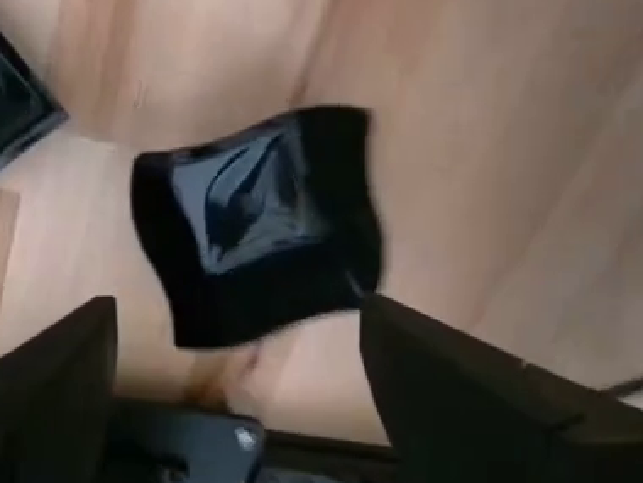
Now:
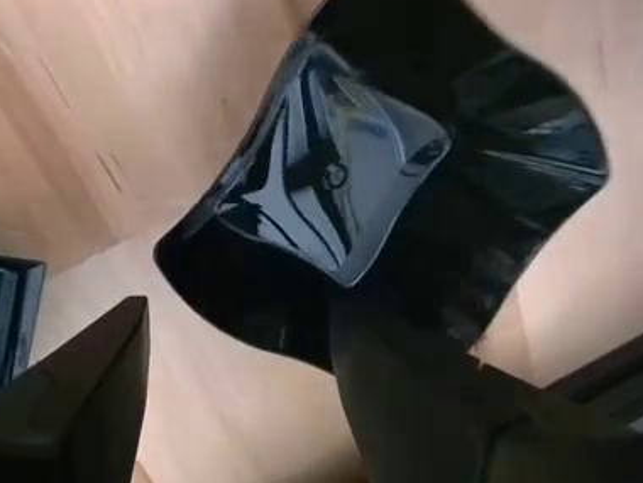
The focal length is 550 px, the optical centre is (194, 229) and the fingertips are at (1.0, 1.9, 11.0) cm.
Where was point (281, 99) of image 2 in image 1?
[244, 147]
